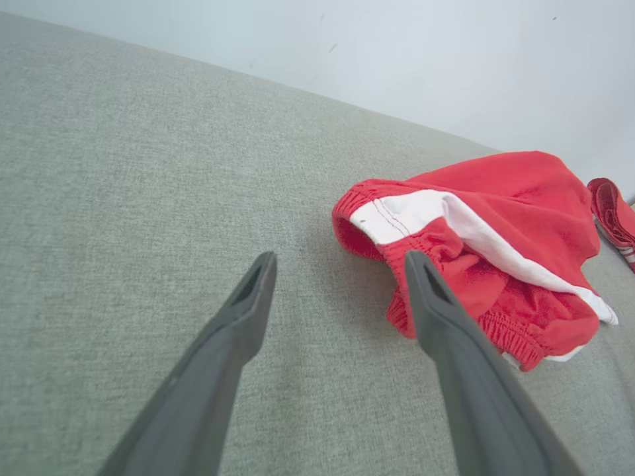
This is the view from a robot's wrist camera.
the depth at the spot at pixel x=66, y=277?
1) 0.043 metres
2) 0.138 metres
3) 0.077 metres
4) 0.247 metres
2
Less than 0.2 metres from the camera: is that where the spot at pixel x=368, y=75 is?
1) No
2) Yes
1
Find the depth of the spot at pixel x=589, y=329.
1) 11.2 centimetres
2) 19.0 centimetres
2
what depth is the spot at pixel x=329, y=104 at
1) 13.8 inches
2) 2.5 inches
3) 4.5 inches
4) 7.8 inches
1
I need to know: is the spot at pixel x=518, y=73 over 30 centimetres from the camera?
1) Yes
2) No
1
